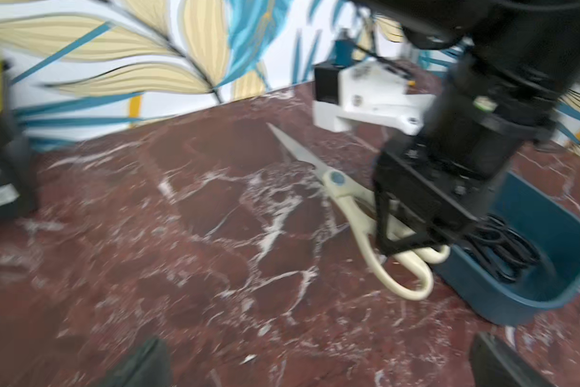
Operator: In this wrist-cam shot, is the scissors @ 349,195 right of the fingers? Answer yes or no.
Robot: yes
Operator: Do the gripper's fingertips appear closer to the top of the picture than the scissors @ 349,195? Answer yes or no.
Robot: no
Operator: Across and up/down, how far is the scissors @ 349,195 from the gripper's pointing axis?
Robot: right: 0.027 m, down: 0.060 m
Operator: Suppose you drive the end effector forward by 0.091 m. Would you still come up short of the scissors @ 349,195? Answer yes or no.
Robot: yes
